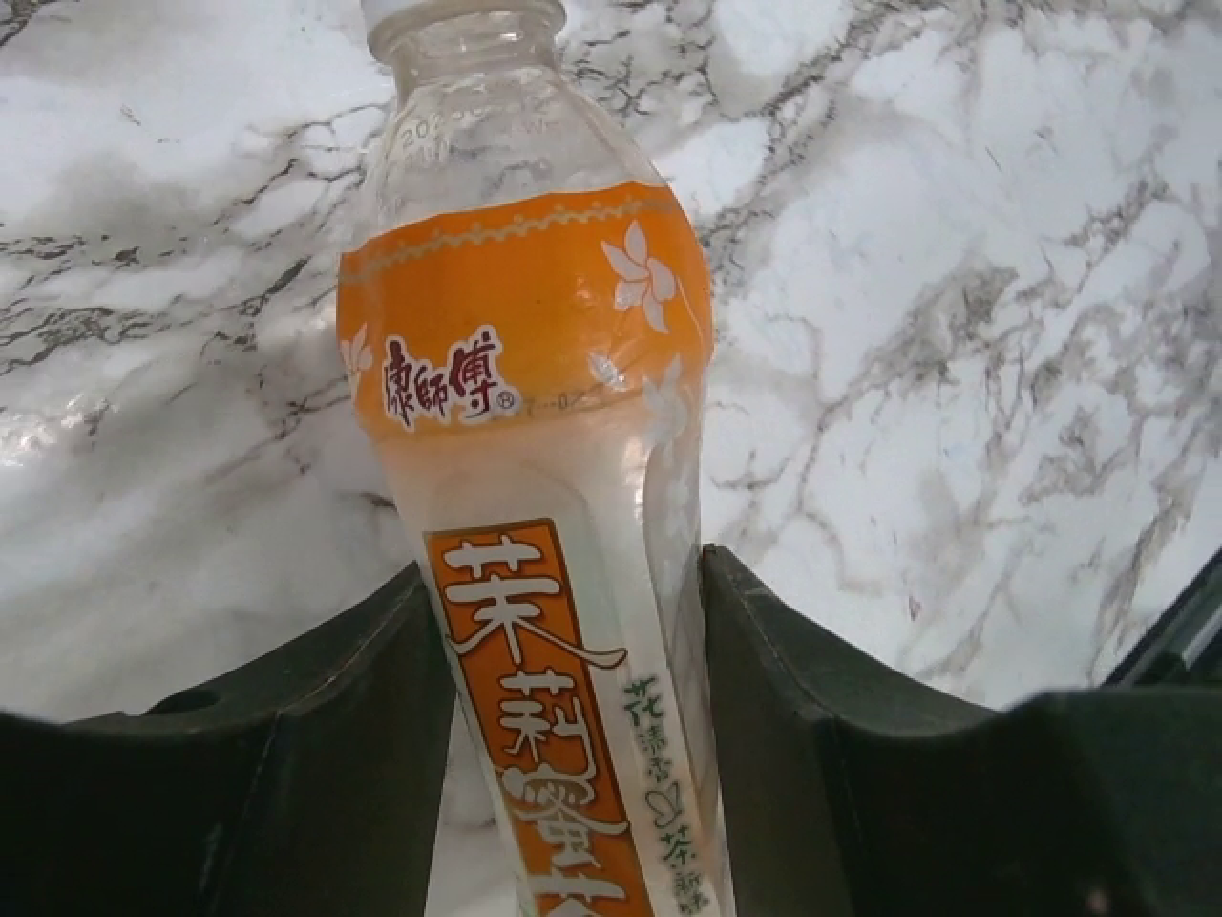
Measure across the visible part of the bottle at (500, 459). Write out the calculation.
Actual span ≈ 4.5 cm
Edges: (381, 463), (698, 453)
Span in pixels = √((698 - 381)² + (463 - 453)²) = 317 px
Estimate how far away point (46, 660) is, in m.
0.157
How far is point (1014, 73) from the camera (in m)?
0.320
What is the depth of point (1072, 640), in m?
0.354
